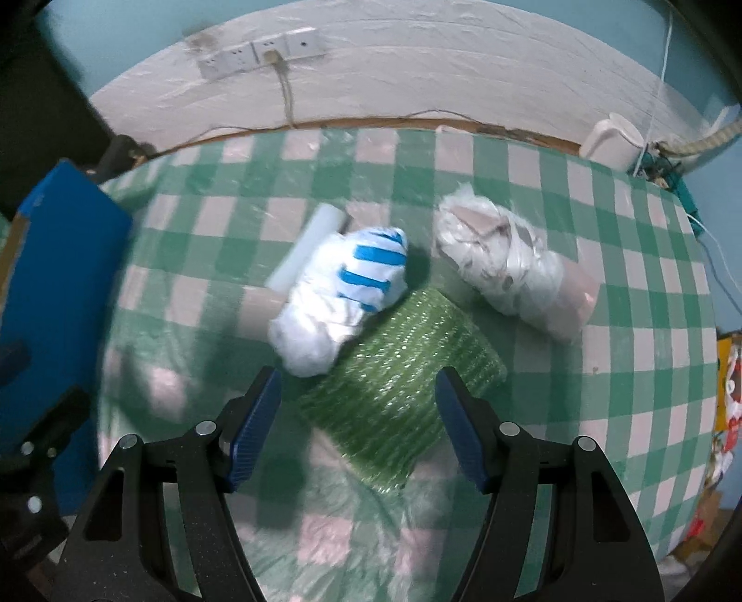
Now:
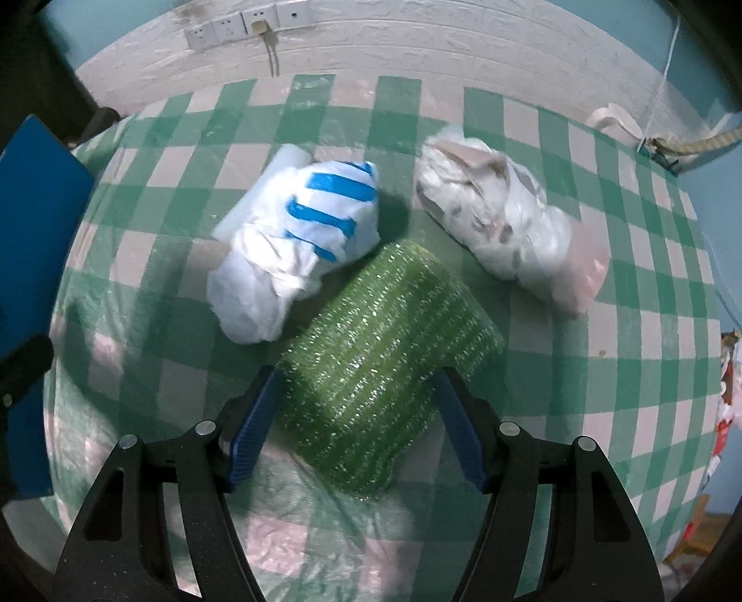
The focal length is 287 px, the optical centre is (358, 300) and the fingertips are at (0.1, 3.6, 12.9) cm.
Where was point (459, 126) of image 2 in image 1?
[469, 182]
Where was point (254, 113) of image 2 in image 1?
[288, 167]
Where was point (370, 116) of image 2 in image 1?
[393, 171]
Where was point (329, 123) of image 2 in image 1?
[358, 179]
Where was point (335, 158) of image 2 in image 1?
[368, 219]
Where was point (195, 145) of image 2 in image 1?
[235, 196]
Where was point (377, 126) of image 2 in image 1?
[399, 181]
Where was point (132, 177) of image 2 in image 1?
[177, 224]
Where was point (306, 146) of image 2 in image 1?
[339, 202]
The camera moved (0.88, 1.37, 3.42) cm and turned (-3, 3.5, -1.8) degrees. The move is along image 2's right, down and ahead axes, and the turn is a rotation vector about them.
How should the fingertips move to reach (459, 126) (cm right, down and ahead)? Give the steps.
In image 1: (469, 182)
Lens distortion: too large to triangulate
Estimated depth ≈ 15.3 cm
Right of the camera ≈ 6.5 cm
Down from the camera ≈ -11.3 cm
From the fingertips = (right, down, depth) − fingertips = (6.5, -11.3, 15.3) − (0.1, 3.6, 12.9) = (6.4, -14.9, 2.4) cm
Between the fingers? no
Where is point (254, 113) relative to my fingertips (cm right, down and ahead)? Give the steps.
In image 1: (288, 167)
Lens distortion: too large to triangulate
Estimated depth ≈ 15.7 cm
Right of the camera ≈ -7.2 cm
Down from the camera ≈ -12.8 cm
From the fingertips = (right, down, depth) − fingertips = (-7.2, -12.8, 15.7) − (0.1, 3.6, 12.9) = (-7.3, -16.4, 2.8) cm
Between the fingers? no
